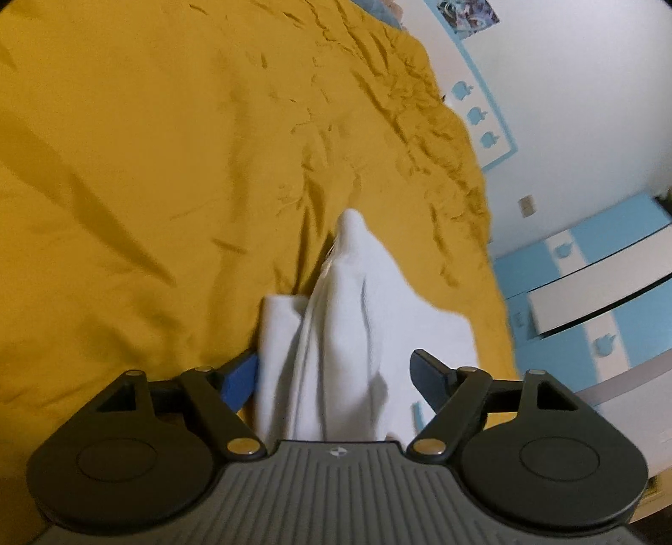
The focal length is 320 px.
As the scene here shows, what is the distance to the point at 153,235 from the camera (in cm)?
11.0

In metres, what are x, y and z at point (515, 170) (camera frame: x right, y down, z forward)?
(1.119, -0.648, 1.670)

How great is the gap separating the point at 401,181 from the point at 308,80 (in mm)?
229

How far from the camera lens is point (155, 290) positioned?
10.4cm

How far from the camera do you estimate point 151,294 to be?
0.101m

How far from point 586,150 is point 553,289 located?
950mm

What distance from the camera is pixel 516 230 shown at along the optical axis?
1.983 m

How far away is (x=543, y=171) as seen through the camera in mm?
1627

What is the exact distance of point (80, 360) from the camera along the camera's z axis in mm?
70

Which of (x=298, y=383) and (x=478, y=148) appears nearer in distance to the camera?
(x=298, y=383)

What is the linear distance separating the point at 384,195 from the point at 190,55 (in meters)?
0.279

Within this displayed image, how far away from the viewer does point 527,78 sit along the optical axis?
1251mm

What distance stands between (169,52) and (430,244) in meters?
0.436

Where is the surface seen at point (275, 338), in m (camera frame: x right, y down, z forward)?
(-0.027, 0.029, 0.135)

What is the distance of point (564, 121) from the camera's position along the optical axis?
136.1cm

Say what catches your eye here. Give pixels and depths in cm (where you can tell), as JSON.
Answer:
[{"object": "yellow bedspread", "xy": [145, 165], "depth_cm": 11.6}, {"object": "folded white T-shirt", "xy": [357, 318]}]

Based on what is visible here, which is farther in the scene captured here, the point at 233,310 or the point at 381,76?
the point at 381,76

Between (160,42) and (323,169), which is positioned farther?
(323,169)
